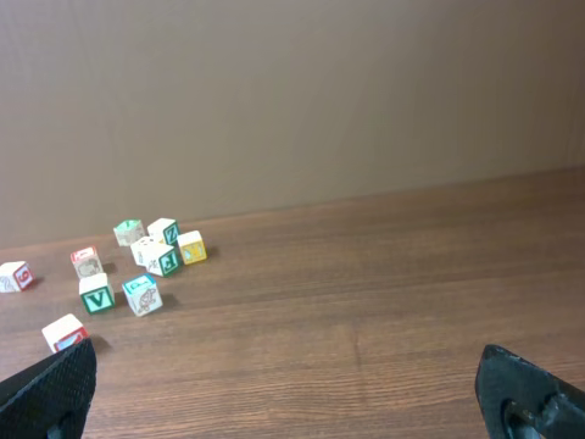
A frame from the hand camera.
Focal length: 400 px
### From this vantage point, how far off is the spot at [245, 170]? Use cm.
59.6 centimeters

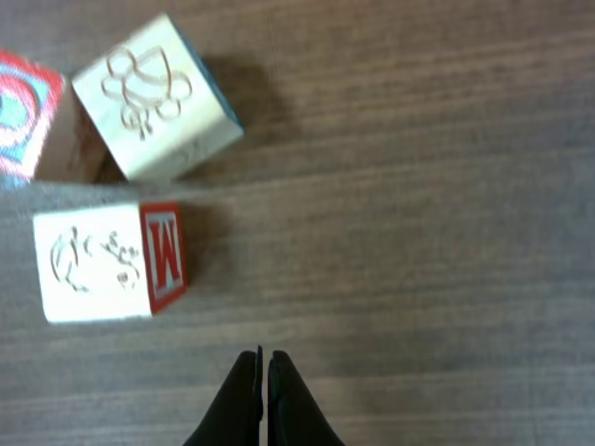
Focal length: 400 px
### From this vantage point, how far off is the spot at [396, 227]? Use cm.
12.6 centimeters

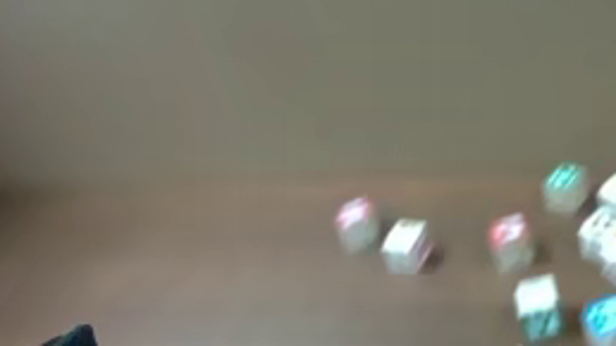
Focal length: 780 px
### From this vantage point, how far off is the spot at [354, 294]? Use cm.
70.8 centimeters

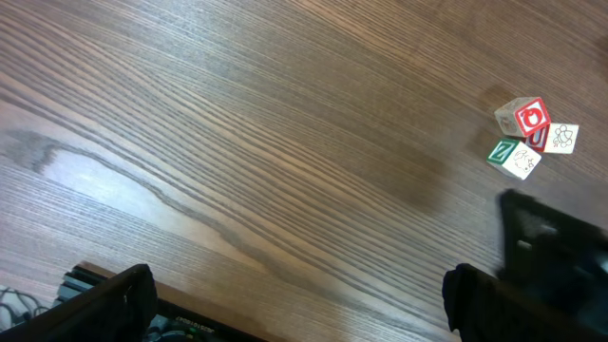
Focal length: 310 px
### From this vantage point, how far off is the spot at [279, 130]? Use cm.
32.3 centimeters

